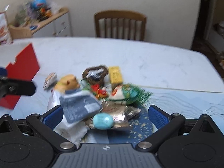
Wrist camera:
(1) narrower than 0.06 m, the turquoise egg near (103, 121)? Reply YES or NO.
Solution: YES
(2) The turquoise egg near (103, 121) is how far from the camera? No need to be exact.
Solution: about 0.22 m
